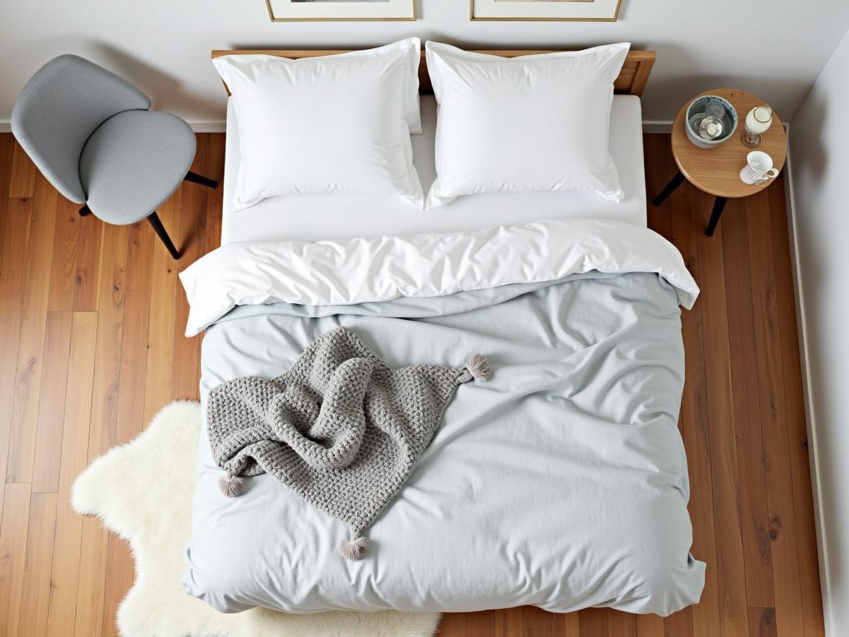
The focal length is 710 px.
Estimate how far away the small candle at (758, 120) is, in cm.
220.3
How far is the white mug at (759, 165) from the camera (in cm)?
219.5
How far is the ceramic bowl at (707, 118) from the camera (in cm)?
225.4
